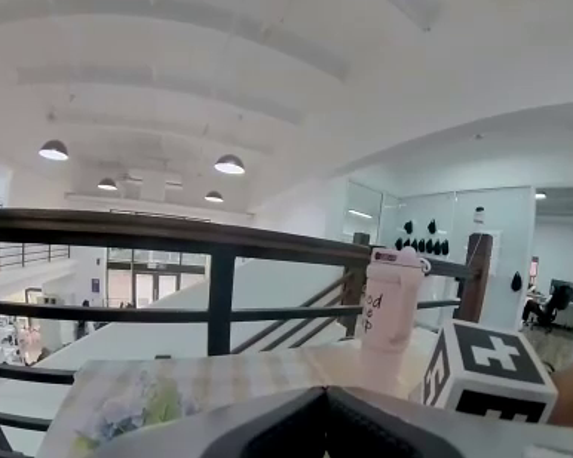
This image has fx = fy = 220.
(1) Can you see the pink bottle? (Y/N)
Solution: Y
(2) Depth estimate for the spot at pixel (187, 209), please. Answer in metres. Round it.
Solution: 6.5
